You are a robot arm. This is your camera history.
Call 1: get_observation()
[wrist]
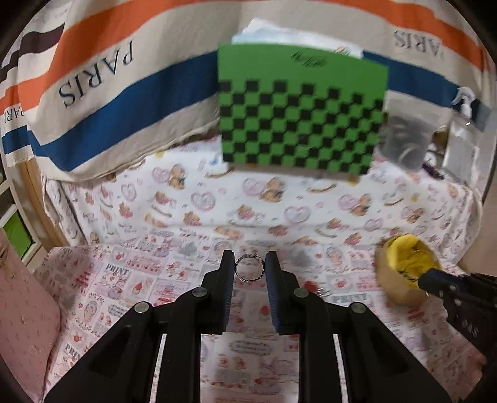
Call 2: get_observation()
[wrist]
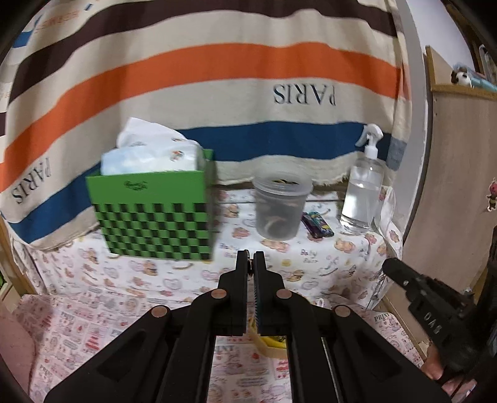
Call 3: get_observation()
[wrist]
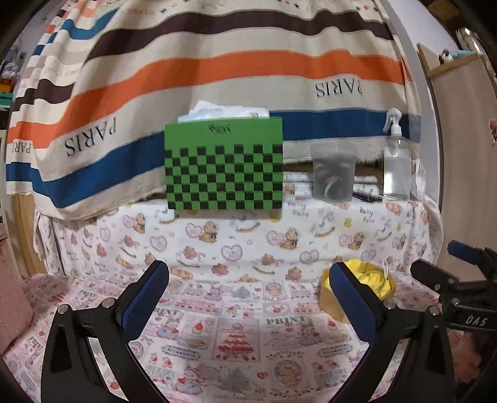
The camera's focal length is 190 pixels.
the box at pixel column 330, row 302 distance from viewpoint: 225 mm
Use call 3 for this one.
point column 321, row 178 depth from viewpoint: 322 mm
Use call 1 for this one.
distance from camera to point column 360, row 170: 192 mm
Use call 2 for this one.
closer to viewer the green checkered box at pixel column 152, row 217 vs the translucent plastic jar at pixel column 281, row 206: The green checkered box
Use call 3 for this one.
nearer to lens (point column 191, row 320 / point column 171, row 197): Point column 191, row 320
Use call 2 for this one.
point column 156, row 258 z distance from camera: 282 mm
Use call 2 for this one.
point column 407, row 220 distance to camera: 316 mm
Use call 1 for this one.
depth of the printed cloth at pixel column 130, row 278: 231 mm
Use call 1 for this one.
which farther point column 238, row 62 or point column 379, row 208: Point column 379, row 208
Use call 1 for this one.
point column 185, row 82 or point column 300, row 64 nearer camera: Point column 300, row 64
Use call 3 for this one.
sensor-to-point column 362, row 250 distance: 313 mm
